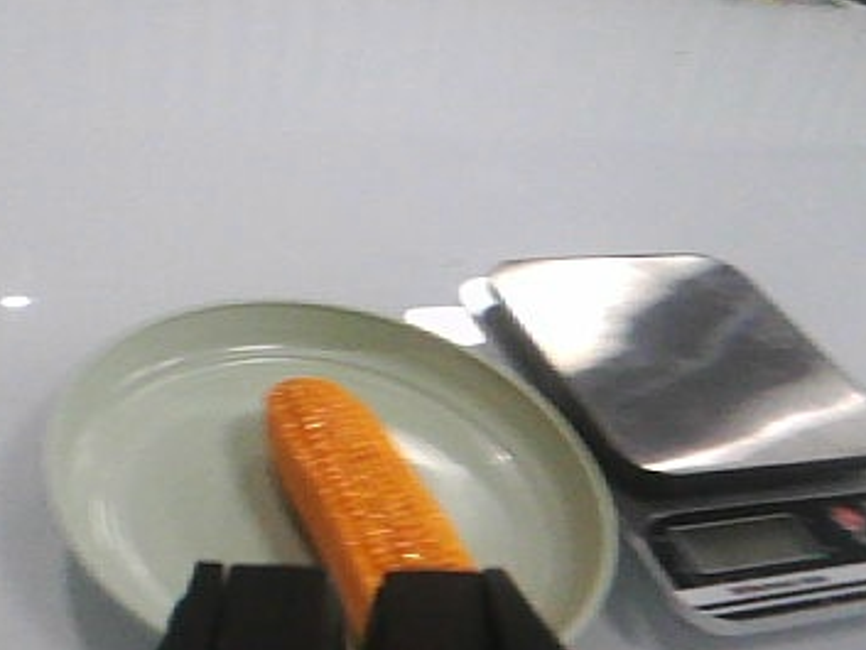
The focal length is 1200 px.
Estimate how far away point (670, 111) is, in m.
0.81
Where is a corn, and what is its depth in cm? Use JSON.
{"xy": [356, 481], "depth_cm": 39.3}
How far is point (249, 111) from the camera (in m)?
0.69
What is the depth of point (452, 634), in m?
0.10
